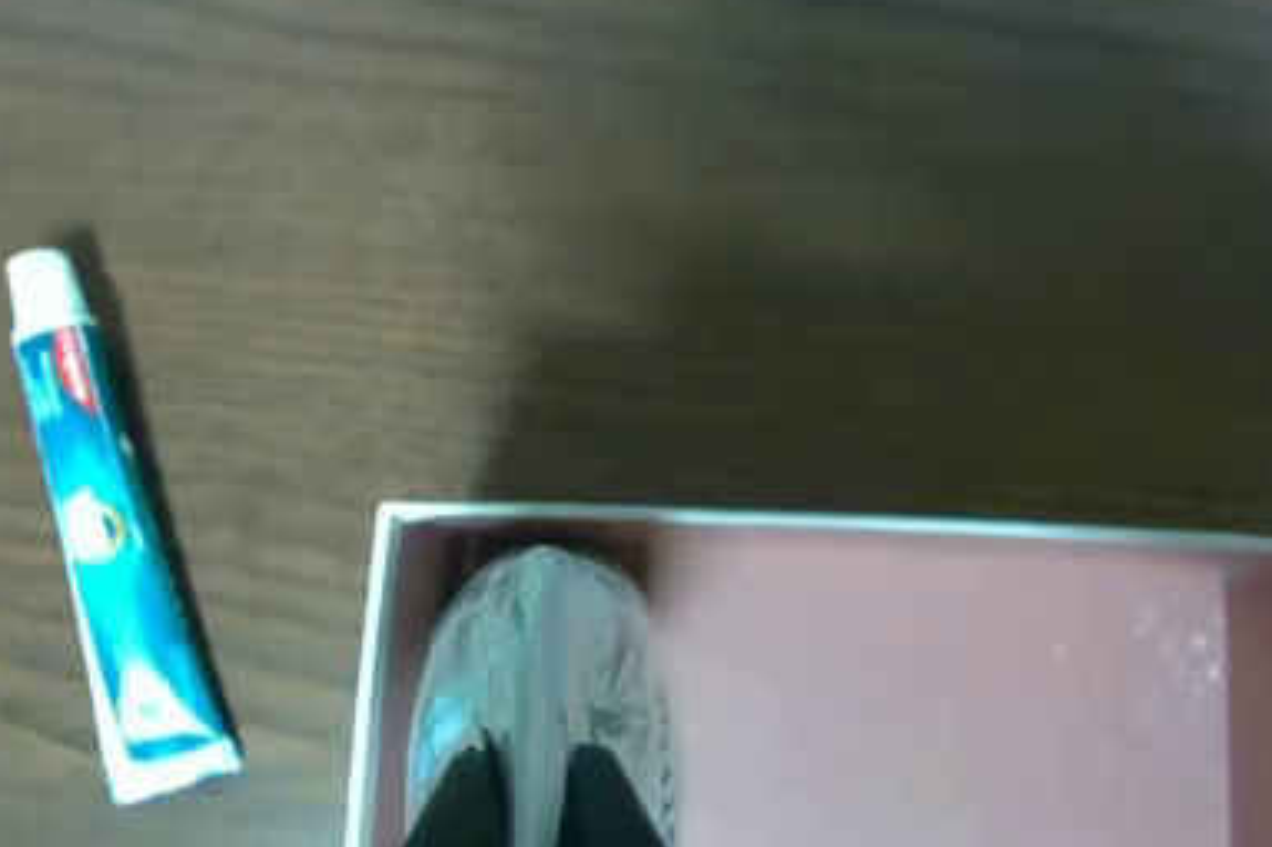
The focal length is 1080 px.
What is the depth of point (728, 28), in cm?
29.4
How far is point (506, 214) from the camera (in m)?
0.294
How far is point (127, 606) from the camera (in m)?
0.273
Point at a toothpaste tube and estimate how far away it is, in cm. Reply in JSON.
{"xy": [167, 745], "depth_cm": 27.3}
